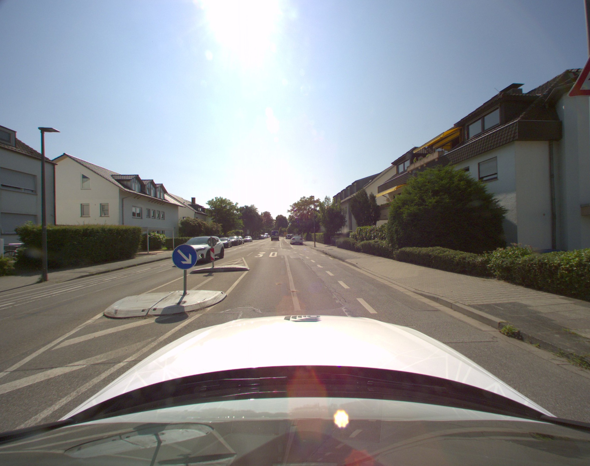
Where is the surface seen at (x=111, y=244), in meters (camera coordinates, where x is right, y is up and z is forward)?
(-12.58, -0.82, 14.83)

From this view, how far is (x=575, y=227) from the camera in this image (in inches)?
389

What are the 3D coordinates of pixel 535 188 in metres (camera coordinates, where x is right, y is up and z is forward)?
(11.42, 2.04, 10.68)

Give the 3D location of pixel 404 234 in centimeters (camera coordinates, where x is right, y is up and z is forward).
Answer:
(519, -11, 1090)

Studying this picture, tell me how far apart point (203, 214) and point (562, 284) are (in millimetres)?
54469

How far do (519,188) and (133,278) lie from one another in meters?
18.1

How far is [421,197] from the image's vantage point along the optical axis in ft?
35.3

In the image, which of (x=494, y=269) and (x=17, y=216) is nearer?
(x=494, y=269)

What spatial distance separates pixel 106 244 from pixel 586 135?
66.2 feet

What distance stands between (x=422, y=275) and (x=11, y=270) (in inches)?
678

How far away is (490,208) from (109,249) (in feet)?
71.0

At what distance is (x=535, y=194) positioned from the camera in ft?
35.0

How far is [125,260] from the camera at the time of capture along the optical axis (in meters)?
16.6

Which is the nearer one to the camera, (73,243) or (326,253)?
(73,243)

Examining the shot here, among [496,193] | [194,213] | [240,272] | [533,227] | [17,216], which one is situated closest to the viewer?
[240,272]

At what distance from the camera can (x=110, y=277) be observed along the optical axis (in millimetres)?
10035

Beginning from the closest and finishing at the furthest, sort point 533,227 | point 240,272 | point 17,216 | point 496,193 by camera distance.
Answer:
point 240,272 → point 533,227 → point 496,193 → point 17,216

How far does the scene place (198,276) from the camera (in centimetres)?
907

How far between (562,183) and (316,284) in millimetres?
12874

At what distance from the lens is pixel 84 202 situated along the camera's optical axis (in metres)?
24.2

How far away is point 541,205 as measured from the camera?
1071 cm

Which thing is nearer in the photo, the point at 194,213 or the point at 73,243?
the point at 73,243

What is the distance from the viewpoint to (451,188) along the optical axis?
991 centimetres
